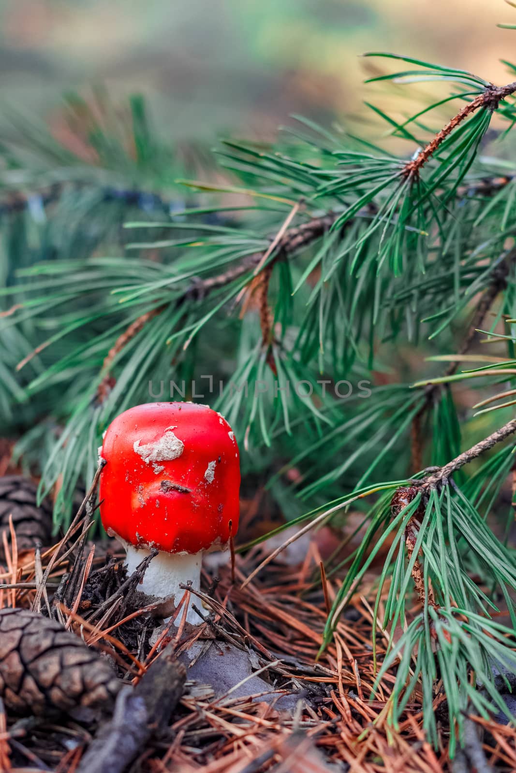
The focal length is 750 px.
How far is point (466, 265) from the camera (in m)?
0.332
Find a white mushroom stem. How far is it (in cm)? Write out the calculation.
Location: (169, 576)
Edge pixels: (125, 545), (199, 602)
Size in pixels = sqrt((199 - 125)^2 + (602 - 545)^2) = 93 px
Real size: about 3.6 cm
Depth = focal length * real size / size in pixels = 750 * 3.6 / 93 = 29.0 cm
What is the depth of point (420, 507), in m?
0.260
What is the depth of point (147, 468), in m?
0.274
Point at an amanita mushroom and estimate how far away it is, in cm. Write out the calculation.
Location: (169, 491)
Edge pixels: (169, 403), (189, 621)
Size in pixels = sqrt((189 - 169)^2 + (621 - 403)^2) = 219 px
Real size: about 8.1 cm
Depth = focal length * real size / size in pixels = 750 * 8.1 / 219 = 27.7 cm
